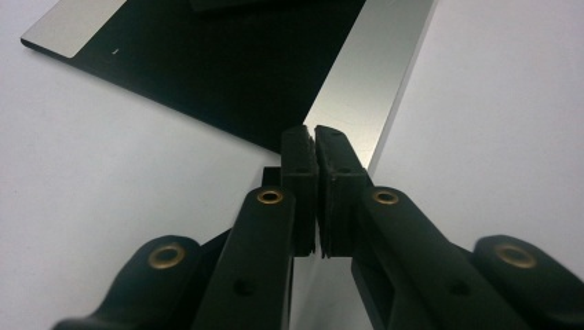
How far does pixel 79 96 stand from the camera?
0.411 ft

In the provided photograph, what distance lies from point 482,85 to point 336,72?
0.064 meters

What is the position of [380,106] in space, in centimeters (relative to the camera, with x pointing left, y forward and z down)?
(-3.7, 12.5, -2.5)

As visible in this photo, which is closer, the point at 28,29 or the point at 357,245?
the point at 357,245

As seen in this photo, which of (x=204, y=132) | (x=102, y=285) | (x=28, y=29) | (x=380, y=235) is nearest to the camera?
(x=380, y=235)

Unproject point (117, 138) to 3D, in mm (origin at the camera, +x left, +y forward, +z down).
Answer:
(69, 118, -11)

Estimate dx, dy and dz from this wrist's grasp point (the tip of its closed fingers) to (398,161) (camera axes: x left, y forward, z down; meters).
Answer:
(-0.037, 0.008, 0.003)

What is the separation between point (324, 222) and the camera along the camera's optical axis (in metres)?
0.082

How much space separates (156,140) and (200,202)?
0.106 feet

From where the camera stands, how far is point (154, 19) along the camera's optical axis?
0.141m

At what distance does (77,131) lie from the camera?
4.69 inches

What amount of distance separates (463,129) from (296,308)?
0.095m

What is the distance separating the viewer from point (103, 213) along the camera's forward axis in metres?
0.106

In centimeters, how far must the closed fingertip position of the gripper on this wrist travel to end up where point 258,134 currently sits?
2.2

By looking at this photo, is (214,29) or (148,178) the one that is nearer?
(148,178)

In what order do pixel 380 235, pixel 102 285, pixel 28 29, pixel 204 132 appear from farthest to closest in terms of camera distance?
pixel 28 29 > pixel 204 132 > pixel 102 285 > pixel 380 235

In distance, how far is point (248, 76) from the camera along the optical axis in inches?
5.01

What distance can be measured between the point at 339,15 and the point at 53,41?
0.436 feet

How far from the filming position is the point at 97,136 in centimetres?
11.8

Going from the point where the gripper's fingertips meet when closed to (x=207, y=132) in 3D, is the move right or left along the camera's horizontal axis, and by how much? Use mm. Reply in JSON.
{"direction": "left", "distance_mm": 39}

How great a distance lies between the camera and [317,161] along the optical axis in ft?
0.304

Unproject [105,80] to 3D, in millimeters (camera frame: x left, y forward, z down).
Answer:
(81, 129, -37)

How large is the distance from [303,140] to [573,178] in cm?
10.6

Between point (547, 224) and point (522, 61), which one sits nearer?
point (547, 224)

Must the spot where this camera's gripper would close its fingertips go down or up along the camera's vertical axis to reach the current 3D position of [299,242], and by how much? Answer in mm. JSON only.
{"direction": "down", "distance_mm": 26}

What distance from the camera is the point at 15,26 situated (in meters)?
0.140

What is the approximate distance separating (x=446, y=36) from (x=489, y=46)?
2.0 cm
